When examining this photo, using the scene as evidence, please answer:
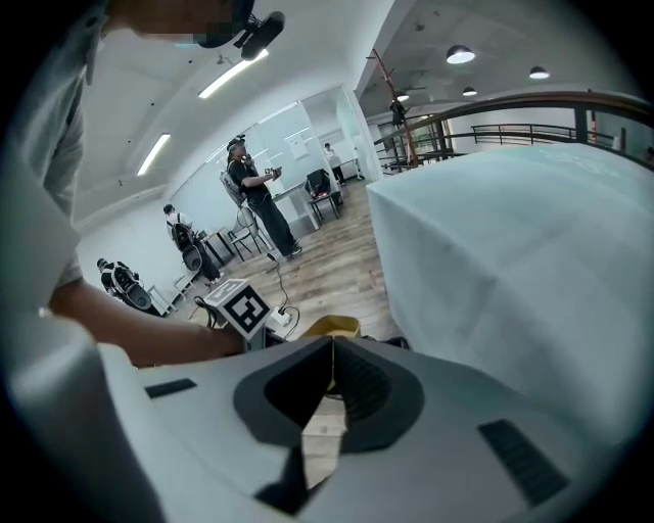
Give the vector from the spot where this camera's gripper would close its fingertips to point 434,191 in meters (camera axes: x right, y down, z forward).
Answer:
(0.100, -0.116, 0.013)

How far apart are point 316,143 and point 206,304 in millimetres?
3536

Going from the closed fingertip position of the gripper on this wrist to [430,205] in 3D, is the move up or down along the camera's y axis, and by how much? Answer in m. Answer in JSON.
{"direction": "up", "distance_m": 0.095}

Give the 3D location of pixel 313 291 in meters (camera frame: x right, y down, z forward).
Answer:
(-0.162, 0.263, 1.281)

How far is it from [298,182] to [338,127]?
2786mm

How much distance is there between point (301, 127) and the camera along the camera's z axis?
8.293 ft

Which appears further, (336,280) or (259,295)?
(336,280)

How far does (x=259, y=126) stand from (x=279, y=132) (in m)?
0.482

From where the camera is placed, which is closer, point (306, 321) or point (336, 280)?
point (306, 321)

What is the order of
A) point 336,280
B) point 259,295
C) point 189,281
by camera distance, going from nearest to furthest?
point 259,295
point 336,280
point 189,281

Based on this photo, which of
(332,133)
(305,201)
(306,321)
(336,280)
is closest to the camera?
(306,321)

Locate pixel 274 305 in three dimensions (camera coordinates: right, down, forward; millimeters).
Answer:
(-529, 415, 1329)

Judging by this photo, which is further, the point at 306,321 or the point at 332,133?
the point at 332,133

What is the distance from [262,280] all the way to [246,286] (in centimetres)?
179.6

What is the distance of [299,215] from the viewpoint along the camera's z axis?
3.454 m

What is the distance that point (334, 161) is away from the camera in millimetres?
4462

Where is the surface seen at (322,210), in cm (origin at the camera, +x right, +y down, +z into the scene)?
(-22.2, -108.7, 330.1)

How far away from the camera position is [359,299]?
1024 mm

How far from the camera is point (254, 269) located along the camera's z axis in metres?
2.214

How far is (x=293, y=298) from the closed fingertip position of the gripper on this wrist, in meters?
1.276

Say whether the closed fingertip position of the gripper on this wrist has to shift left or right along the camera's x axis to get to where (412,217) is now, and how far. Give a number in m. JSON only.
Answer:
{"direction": "right", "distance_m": 0.068}

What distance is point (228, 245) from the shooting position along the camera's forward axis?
11.801ft

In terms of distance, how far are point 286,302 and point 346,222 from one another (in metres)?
1.444

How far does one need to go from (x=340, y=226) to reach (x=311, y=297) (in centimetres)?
127.0

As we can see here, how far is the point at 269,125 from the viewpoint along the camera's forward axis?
2.446 meters

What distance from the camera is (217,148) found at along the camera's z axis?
2.579m

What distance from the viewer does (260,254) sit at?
263.5 cm
